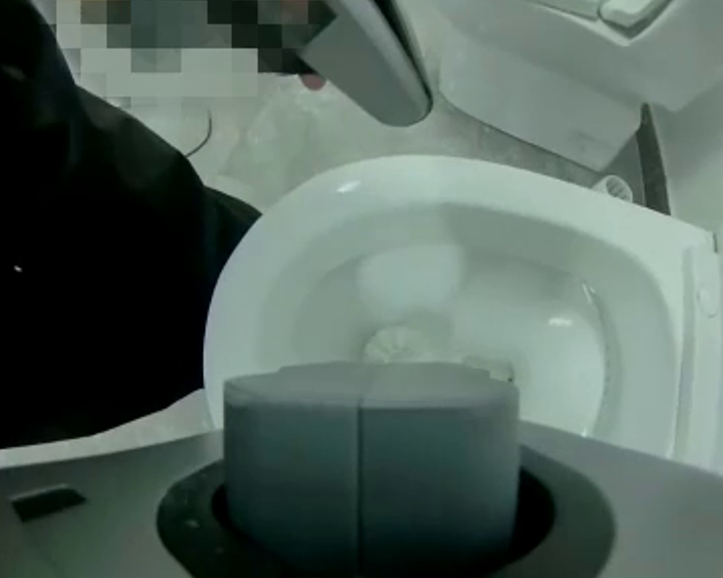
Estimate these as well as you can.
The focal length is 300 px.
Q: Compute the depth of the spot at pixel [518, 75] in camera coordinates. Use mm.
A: approximately 588 mm
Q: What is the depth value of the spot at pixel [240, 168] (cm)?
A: approximately 76.1 cm
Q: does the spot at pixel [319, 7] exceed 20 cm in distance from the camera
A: nope
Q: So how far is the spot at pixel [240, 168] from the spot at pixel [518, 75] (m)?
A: approximately 0.766 m
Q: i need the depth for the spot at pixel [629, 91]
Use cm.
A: approximately 44.1 cm
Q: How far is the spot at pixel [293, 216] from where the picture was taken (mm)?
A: approximately 235 mm
